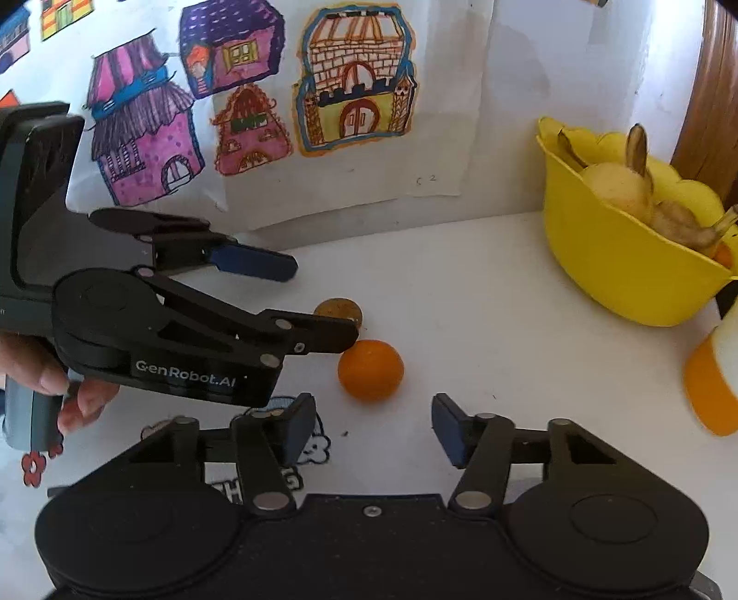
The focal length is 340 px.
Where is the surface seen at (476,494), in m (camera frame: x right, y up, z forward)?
(0.020, -0.034, 0.058)

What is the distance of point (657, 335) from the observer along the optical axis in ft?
0.69

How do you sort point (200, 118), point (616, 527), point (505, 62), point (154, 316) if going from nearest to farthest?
1. point (616, 527)
2. point (154, 316)
3. point (200, 118)
4. point (505, 62)

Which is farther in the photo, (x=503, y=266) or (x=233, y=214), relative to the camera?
(x=503, y=266)

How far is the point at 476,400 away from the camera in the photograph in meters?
0.18

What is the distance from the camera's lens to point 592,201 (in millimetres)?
168

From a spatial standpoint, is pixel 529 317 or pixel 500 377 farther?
pixel 529 317

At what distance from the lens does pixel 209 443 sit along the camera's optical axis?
3.17 inches

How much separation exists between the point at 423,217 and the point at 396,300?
0.09 meters

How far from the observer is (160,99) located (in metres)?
0.14

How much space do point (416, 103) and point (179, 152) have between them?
0.16 metres

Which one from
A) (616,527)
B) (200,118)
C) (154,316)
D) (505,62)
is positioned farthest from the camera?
(505,62)

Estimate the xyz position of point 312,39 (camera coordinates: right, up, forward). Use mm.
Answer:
(-35, 160, 148)

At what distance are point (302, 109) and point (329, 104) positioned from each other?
1.7cm

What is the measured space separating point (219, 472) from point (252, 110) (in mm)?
203

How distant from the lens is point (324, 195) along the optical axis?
23.2 centimetres

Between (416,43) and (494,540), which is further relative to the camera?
(416,43)

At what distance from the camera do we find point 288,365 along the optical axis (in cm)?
19.8

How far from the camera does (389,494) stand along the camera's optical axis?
15.2cm

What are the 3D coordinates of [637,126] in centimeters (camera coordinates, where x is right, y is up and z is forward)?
(21.8, 15.9, 18.7)

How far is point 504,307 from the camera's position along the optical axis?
0.753ft

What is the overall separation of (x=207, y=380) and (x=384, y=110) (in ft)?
0.64

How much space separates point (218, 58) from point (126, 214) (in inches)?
4.02
